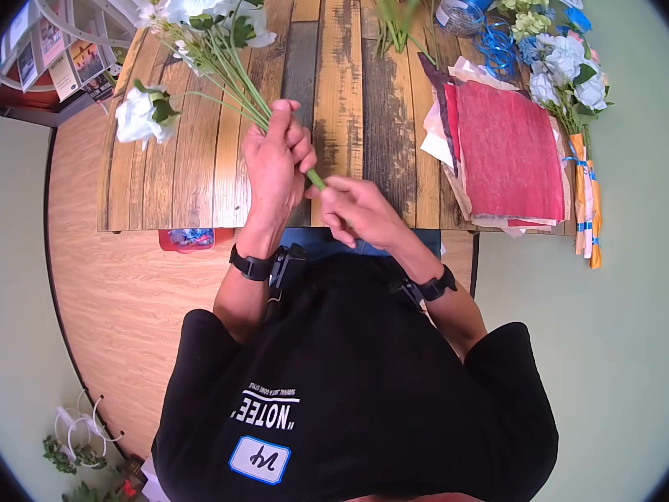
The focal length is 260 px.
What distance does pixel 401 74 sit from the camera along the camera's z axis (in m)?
0.365

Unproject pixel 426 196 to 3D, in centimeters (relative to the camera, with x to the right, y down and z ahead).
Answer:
(14.8, -8.7, 39.3)

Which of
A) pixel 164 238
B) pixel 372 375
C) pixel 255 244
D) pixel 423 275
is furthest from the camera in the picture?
pixel 164 238

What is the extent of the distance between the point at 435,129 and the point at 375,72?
5.66 inches

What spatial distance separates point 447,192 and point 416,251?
5.33 inches

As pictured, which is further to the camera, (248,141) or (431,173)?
(431,173)

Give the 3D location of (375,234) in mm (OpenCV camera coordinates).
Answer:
(50, -21, 315)

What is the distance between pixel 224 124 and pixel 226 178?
98 millimetres

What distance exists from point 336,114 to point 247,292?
0.303 meters

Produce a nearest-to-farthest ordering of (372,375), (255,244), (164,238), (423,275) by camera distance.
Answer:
(372,375) < (255,244) < (423,275) < (164,238)

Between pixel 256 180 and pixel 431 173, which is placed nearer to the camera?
pixel 256 180

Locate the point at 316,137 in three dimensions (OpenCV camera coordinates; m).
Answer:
(-0.029, -0.178, 0.379)

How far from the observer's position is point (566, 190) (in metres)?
0.373

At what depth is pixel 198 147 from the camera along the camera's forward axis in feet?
1.233

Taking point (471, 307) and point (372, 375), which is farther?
point (471, 307)

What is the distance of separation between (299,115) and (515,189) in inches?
15.85

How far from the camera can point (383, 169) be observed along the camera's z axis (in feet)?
1.267

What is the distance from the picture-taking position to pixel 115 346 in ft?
3.898

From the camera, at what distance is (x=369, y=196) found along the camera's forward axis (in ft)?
1.031

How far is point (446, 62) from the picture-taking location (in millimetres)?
361

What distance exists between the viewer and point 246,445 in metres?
0.155

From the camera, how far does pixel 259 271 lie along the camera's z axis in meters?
0.324

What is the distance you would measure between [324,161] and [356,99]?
0.399 ft
